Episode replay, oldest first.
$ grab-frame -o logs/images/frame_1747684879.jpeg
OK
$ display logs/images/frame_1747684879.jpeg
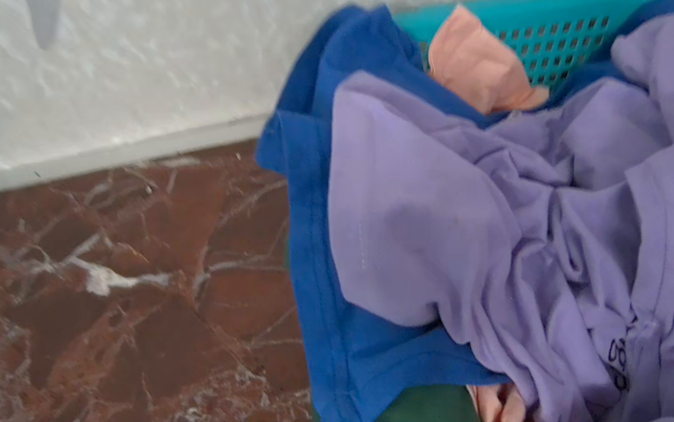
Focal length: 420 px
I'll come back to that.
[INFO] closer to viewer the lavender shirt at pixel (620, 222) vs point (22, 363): The lavender shirt at pixel (620, 222)
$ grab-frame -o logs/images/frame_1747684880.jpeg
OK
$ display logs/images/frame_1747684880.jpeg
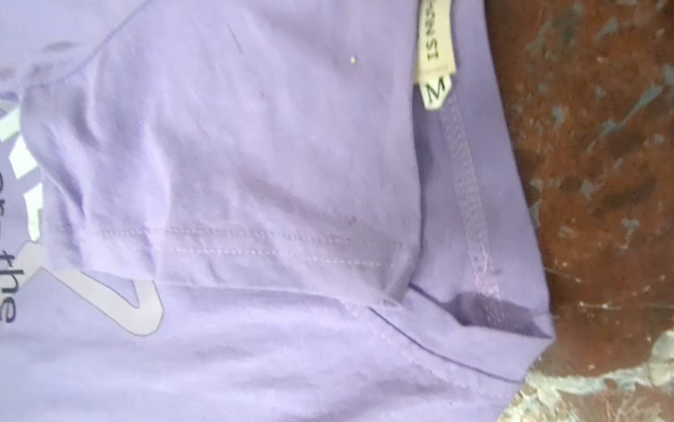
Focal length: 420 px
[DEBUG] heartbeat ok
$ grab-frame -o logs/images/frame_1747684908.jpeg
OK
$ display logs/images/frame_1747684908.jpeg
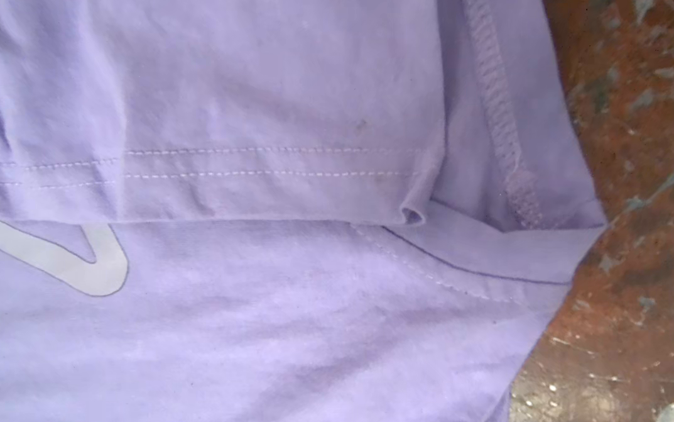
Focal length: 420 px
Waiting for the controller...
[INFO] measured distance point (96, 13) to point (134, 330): 0.103 m
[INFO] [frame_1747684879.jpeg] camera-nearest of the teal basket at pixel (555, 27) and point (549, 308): Point (549, 308)
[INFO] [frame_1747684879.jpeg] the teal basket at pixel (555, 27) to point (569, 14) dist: 0.013 m
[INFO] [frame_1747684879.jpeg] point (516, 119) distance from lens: 0.306 m
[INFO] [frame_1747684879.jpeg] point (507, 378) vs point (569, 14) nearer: Point (507, 378)
